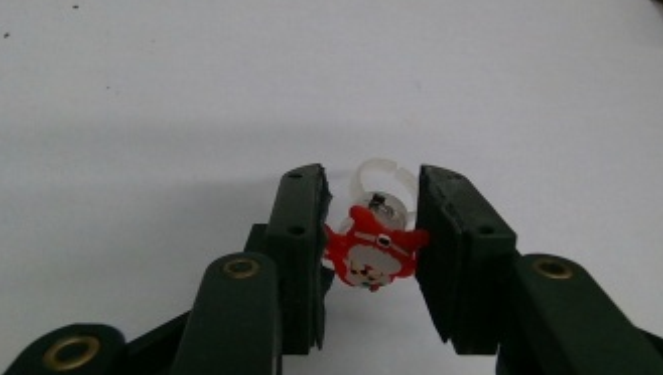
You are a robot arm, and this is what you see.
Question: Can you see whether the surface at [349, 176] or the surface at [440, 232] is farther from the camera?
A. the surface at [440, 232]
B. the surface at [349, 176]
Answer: B.

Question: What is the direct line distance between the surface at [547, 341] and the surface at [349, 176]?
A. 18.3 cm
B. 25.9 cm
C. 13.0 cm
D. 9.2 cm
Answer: D.

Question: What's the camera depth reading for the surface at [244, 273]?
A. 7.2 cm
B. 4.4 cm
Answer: A.

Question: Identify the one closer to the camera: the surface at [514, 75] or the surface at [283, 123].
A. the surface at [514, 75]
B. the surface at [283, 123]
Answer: B.

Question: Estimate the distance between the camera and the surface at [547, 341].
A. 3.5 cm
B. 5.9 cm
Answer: B.

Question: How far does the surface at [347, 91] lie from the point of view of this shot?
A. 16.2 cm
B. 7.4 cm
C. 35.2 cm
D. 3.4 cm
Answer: A.

